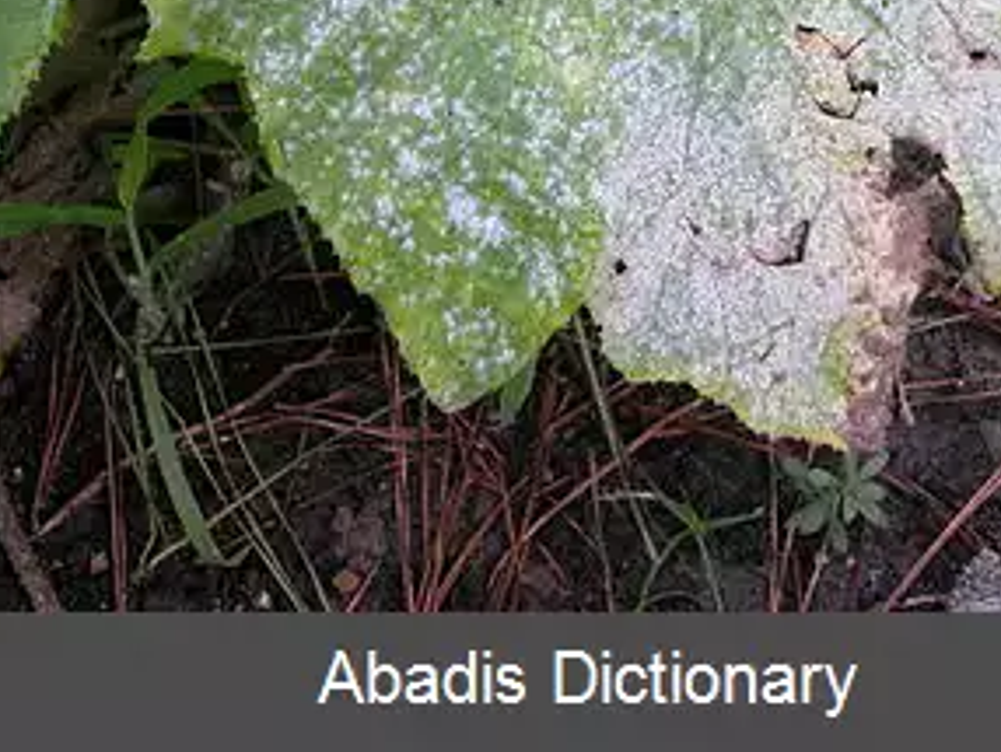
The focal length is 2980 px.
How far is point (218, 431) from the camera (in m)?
0.915
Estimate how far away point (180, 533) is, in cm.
90.4
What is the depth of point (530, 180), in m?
0.769
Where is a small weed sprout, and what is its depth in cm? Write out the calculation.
Position in the image: (838, 498)
Endpoints: (789, 519), (883, 466)
Apparent span = sqrt((883 - 789)**2 + (519 - 466)**2) = 108 px
Physical span ~ 3.3 cm
Depth = focal length * physical span / apparent span = 2980 * 3.3 / 108 = 91.1 cm
